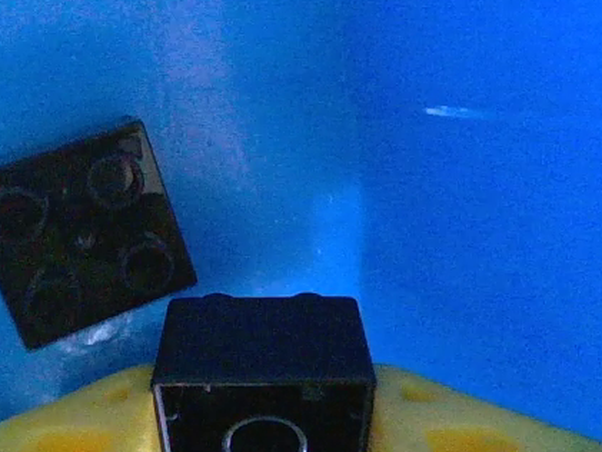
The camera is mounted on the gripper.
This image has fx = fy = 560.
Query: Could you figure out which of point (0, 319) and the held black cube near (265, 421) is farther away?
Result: point (0, 319)
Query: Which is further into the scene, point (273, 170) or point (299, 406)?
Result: point (273, 170)
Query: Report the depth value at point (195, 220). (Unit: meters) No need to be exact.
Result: 0.12 m
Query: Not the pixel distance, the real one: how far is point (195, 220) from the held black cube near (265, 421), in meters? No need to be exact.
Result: 0.05 m
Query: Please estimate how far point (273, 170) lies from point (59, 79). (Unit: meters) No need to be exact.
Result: 0.05 m
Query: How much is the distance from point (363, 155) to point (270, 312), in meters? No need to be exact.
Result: 0.05 m
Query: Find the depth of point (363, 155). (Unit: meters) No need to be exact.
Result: 0.13 m
